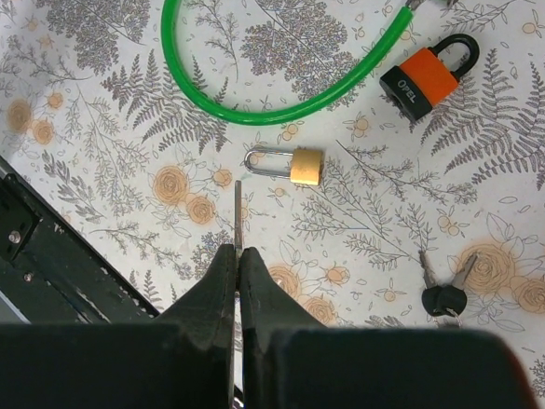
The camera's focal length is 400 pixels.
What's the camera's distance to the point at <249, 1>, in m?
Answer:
0.374 m.
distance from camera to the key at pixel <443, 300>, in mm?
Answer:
336 mm.
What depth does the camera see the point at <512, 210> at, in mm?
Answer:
330 mm.
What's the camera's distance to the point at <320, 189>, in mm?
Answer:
366 mm.
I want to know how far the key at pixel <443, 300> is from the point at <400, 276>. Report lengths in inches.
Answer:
1.5 in.
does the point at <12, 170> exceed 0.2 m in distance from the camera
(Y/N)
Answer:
Y.
